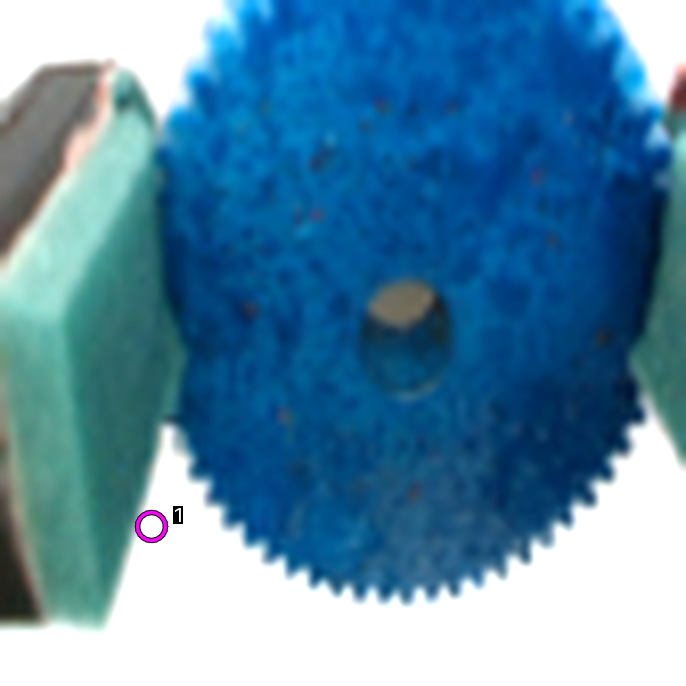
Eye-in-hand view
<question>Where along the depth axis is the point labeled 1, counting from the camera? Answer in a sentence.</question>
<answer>The distance from the camera to the point labeled 1 comes out to 28.2 centimeters.</answer>
